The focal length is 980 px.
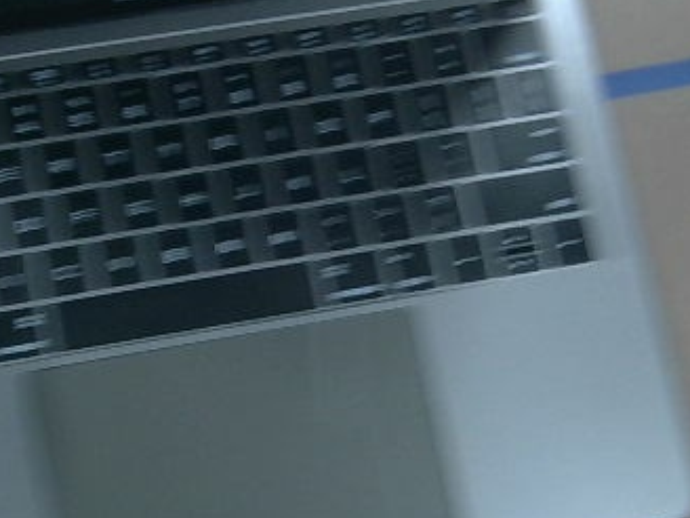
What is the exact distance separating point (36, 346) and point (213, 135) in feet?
0.312

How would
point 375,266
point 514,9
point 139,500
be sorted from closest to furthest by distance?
1. point 139,500
2. point 375,266
3. point 514,9

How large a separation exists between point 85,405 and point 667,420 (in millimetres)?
202

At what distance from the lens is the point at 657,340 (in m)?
0.351

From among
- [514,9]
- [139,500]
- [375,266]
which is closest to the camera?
[139,500]

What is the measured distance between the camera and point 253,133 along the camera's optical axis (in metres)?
0.345

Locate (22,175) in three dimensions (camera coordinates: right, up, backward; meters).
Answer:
(-0.111, 0.029, -0.333)

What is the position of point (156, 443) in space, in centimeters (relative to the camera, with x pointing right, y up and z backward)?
(-6.4, -6.2, -32.4)

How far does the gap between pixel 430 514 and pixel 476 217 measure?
0.105 m

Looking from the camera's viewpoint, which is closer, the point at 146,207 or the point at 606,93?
the point at 146,207

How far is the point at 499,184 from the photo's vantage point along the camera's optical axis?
1.158 feet

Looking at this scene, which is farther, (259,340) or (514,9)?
(514,9)

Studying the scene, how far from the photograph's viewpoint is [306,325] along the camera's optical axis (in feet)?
1.102

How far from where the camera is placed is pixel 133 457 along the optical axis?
0.323 m

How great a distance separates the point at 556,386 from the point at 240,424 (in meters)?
0.111

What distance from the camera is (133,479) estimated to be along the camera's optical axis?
32.2cm

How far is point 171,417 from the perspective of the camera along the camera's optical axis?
32.6 centimetres

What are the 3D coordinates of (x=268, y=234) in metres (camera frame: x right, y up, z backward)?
(-0.027, 0.008, -0.339)

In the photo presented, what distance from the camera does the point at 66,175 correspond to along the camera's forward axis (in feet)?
1.098

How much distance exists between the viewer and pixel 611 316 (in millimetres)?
350

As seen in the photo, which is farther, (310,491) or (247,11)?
(247,11)

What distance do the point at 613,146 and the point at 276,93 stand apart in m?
0.124

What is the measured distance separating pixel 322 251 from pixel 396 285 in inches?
1.11
